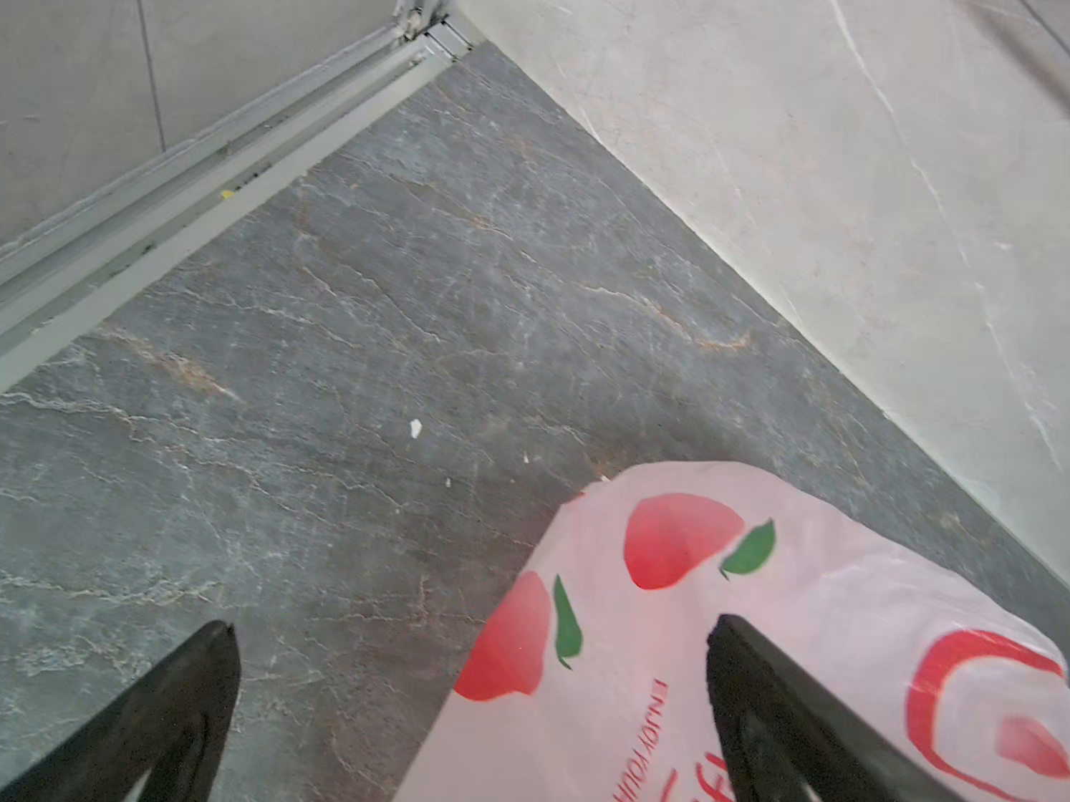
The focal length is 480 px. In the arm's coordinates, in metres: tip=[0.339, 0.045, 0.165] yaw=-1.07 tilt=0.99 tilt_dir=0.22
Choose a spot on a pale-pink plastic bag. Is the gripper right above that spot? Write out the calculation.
Pale-pink plastic bag: at (836, 593)
Going straight down, the gripper lands at: (339, 650)
Offset right in the image ≈ 0.162 m
Offset up in the image ≈ 0.016 m
Image right, in the arm's axes = (cos(yaw), sin(yaw)) = (cos(-1.07), sin(-1.07)) = (0.480, -0.877)
Image up, in the arm's axes = (-sin(yaw), cos(yaw)) = (0.877, 0.480)
Move = offset right × image right + offset up × image up = 0.162 × (0.480, -0.877) + 0.016 × (0.877, 0.480) = (0.092, -0.134) m
Goal = tip + move = (0.339, 0.045) + (0.092, -0.134) = (0.431, -0.089) m
Length of the move = √(0.092² + (-0.134)²) = 0.163 m
Lined up (within 0.02 m)? 0.163 ≥ 0.02, so no
